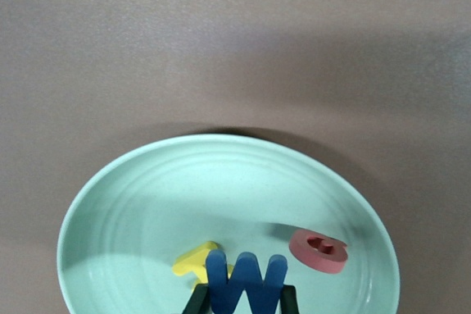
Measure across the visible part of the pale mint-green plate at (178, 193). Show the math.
Real size ≈ 17.7 cm
Edge pixels: (60, 234), (389, 238)
Size in pixels = √((389 - 60)² + (238 - 234)²) = 329 px
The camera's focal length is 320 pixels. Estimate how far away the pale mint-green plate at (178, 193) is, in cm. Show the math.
Depth = focal length × real size / size in pixels = 320 × 17.7 / 329 = 17.2 cm
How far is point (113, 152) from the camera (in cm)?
18.1
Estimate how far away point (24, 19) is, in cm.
15.6
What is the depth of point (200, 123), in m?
0.17
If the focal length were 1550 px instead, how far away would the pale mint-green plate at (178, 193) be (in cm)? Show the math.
Depth = focal length × real size / size in pixels = 1550 × 17.7 / 329 = 83.4 cm
